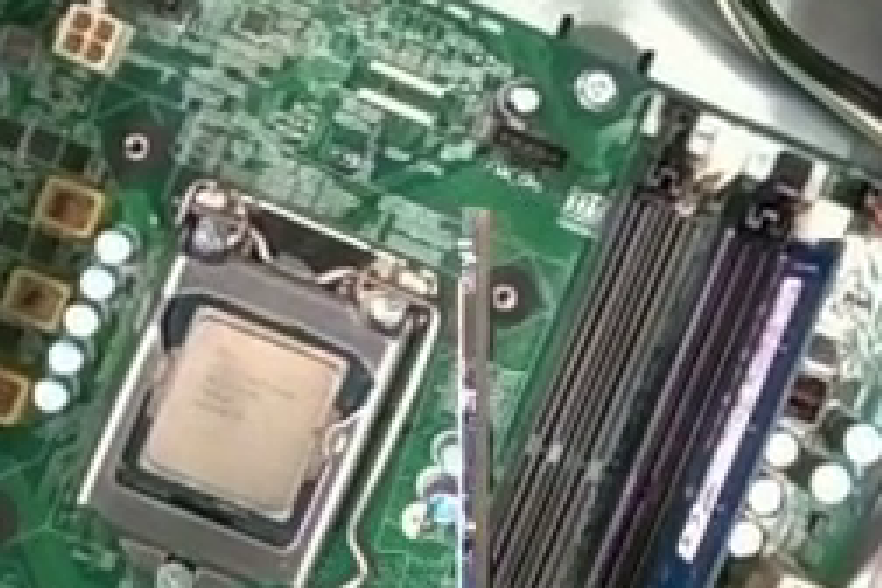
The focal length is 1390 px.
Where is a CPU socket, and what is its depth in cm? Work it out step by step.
Pixel: (285, 337)
Opposite edges: (197, 585), (324, 233)
Size in pixels = sqrt((324 - 197)^2 + (585 - 233)^2) = 374 px
Actual size: about 7.0 cm
Distance = focal length * actual size / size in pixels = 1390 * 7.0 / 374 = 26.0 cm
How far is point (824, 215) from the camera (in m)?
0.25
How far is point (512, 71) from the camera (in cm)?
26.6
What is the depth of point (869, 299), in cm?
26.9
